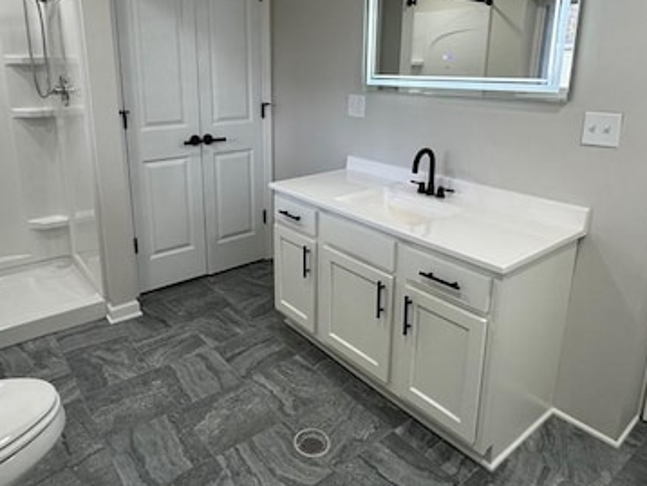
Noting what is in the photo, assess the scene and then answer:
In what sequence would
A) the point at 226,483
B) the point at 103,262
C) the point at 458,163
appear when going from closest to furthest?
1. the point at 226,483
2. the point at 458,163
3. the point at 103,262

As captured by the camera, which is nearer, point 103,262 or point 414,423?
point 414,423

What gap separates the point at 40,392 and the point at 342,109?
197cm

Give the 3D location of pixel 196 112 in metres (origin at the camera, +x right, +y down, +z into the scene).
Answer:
(-0.82, -0.83, 2.88)

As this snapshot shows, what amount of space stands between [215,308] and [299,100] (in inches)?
54.9

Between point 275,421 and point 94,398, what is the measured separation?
81 centimetres

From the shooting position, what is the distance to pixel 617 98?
5.41ft

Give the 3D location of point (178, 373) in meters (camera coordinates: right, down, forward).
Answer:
(-0.70, 0.60, 2.32)

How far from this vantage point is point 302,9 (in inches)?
107

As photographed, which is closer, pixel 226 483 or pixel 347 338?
pixel 226 483

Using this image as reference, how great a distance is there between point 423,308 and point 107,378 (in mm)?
1503

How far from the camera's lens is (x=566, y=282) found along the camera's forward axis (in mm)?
1915

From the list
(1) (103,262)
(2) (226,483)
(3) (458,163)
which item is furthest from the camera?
(1) (103,262)

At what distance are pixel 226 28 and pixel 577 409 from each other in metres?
2.71

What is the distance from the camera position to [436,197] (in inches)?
86.8

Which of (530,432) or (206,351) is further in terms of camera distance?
(206,351)

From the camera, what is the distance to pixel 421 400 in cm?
195

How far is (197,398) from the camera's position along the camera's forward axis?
7.13ft

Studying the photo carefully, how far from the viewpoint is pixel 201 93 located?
2867mm

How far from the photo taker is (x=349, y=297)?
2.14 meters

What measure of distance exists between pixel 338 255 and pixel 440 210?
19.1 inches

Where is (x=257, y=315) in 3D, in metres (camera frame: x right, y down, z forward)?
(-0.39, 0.40, 2.82)

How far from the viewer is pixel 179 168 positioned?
292 centimetres
